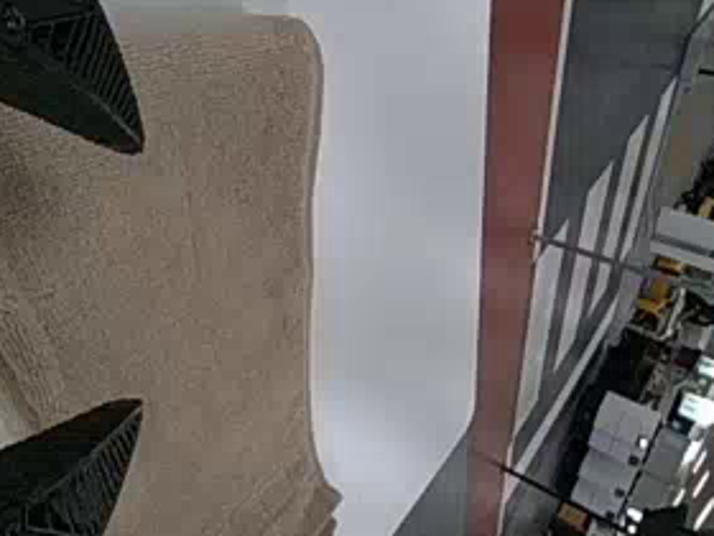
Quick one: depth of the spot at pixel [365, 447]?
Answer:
56.2 centimeters.
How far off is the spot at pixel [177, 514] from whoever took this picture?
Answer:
33.6 centimeters.
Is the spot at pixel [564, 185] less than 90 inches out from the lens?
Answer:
No.
